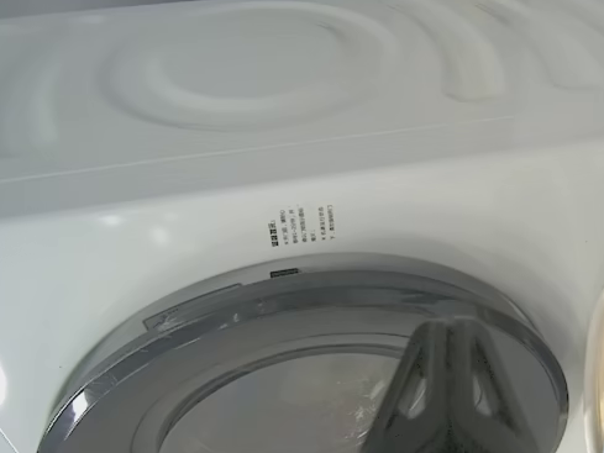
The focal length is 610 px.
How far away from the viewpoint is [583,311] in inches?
22.10

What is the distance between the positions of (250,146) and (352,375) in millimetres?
245

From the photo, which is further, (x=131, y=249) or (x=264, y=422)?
(x=264, y=422)

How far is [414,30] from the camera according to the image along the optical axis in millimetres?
684

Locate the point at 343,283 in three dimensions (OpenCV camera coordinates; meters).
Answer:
(0.031, 0.043, 0.472)

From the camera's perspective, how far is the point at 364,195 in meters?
0.476

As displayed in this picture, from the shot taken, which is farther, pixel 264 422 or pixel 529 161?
pixel 264 422

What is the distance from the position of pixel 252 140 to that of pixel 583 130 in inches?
10.35

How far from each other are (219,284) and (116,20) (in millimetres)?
371

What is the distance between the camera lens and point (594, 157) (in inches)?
18.50

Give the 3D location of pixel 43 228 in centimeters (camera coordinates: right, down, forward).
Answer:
(-17.4, 0.4, 47.4)

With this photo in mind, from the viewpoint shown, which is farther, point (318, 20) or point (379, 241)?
point (318, 20)

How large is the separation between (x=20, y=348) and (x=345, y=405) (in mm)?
287

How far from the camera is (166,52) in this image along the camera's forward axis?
0.654m

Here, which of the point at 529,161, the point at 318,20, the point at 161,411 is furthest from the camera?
the point at 318,20

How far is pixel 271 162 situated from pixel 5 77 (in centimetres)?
29.2

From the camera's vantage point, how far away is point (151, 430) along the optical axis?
0.579 meters

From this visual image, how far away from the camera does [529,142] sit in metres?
0.466

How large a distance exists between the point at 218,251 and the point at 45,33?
37.5 centimetres

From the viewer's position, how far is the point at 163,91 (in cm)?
56.2

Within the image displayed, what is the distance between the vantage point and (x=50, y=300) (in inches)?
20.01

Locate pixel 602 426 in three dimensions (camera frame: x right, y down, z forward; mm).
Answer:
(316, 214, 583)

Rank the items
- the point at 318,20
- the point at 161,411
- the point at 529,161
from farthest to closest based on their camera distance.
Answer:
the point at 318,20 > the point at 161,411 > the point at 529,161
